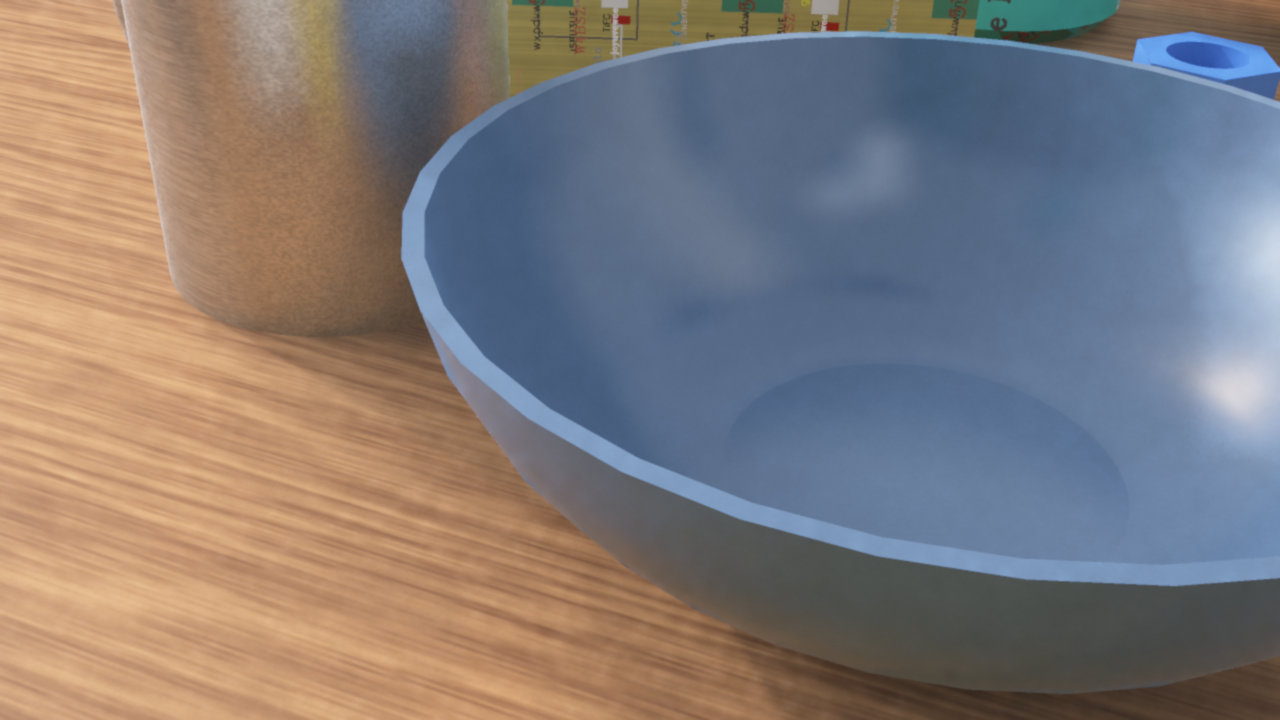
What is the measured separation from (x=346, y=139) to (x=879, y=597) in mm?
141

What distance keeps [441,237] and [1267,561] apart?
116 mm

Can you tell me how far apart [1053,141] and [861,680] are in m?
0.121

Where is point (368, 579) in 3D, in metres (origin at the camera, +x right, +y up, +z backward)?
(-0.040, -0.032, -0.200)

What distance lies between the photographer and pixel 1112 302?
247 mm

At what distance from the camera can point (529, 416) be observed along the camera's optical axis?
14.9 centimetres

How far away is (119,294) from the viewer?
10.61 inches

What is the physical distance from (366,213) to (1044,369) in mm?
124

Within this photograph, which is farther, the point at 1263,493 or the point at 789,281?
the point at 789,281

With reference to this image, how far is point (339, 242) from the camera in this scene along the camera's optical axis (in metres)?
0.248

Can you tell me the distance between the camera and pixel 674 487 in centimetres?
13.9

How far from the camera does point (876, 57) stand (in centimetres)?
26.1

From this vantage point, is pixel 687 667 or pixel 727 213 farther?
pixel 727 213

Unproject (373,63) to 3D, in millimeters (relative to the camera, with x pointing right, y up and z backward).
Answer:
(-45, 50, -233)

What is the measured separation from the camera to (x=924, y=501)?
0.212m

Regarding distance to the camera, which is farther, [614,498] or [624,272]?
[624,272]

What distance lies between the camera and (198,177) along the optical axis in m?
0.246
